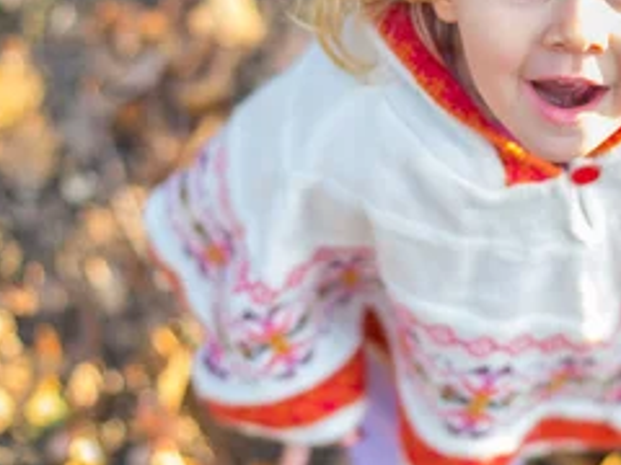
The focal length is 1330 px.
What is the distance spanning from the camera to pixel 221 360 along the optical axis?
1734 mm

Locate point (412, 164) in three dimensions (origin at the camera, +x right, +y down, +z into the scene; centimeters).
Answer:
(11, -7, 136)

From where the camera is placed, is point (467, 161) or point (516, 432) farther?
point (516, 432)

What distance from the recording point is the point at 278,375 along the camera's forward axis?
168 cm

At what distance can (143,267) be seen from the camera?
7.90ft

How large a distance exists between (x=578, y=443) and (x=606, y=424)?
10 cm

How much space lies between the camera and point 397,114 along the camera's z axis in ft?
4.46

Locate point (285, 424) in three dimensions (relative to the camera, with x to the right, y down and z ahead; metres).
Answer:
(-0.03, 0.25, 1.75)

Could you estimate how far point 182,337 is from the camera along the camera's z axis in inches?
92.5

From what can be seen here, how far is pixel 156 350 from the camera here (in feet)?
7.72

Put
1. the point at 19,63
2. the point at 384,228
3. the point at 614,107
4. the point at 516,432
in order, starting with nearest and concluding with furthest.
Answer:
the point at 614,107
the point at 384,228
the point at 516,432
the point at 19,63

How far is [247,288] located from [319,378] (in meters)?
0.20

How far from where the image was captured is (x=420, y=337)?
1559 mm

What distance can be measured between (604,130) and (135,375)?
1.31m

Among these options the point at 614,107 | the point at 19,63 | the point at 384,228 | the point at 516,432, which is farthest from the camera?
the point at 19,63

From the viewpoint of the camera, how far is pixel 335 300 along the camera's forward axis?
1685mm

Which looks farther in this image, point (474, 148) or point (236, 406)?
point (236, 406)

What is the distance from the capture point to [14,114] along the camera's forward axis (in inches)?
98.3

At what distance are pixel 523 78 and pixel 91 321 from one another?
53.5 inches

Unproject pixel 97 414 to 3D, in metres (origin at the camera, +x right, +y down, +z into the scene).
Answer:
(-0.36, 0.31, 2.34)

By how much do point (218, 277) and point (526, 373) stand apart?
407 millimetres

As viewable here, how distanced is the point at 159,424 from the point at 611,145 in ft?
4.04

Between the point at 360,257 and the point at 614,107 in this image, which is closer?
the point at 614,107
